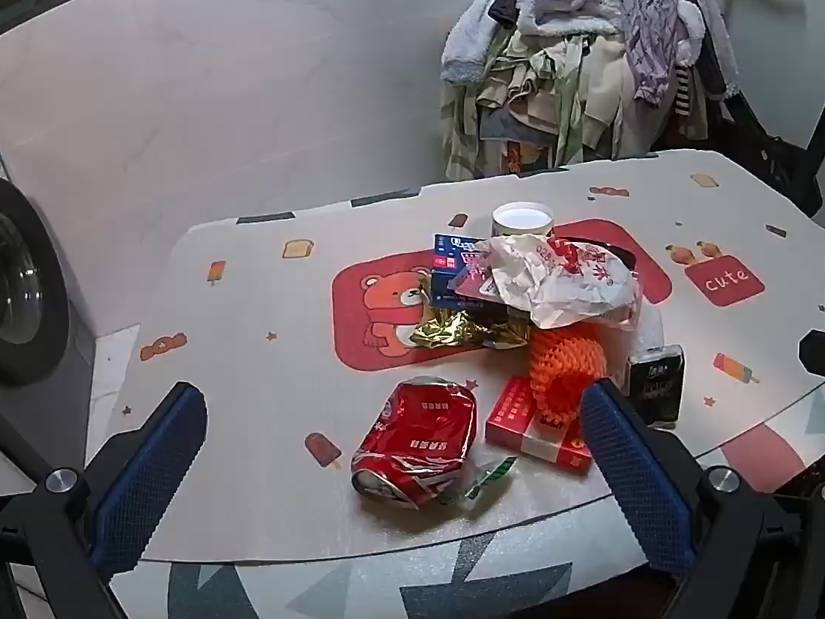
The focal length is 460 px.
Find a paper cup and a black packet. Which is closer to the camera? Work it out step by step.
Paper cup: pixel (522, 217), depth: about 51.8 cm
Black packet: pixel (657, 385), depth: about 31.0 cm
Compare the depths: 31.0 < 51.8
Closer to the camera: black packet
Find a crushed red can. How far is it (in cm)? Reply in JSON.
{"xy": [417, 441], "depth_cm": 32.7}
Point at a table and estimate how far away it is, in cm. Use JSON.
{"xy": [258, 352], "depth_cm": 46.7}
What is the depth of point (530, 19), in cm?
93.2
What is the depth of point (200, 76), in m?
1.082
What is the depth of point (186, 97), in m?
1.094
